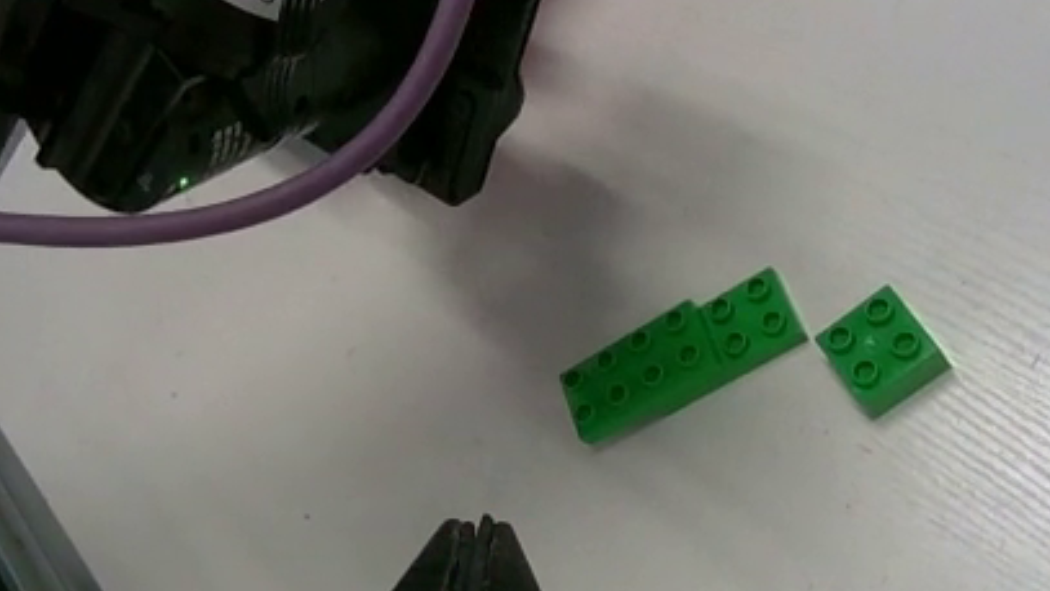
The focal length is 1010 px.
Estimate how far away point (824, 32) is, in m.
0.415
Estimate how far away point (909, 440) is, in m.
0.352
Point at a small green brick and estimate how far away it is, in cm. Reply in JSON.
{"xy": [883, 347], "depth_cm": 34.7}
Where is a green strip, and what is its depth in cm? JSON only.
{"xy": [690, 362], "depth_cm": 38.3}
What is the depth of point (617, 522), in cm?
40.8
